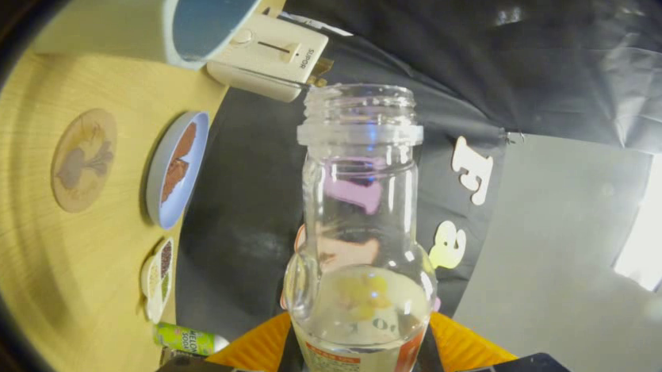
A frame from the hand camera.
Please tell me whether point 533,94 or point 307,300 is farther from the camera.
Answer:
point 533,94
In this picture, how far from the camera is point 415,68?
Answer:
37.9 inches
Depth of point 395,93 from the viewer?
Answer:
3.0 inches
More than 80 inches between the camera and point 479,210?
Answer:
nope
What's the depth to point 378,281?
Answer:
3.2 inches
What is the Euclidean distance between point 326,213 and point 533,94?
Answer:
46.0 inches
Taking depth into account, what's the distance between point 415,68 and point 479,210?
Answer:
36.1 inches
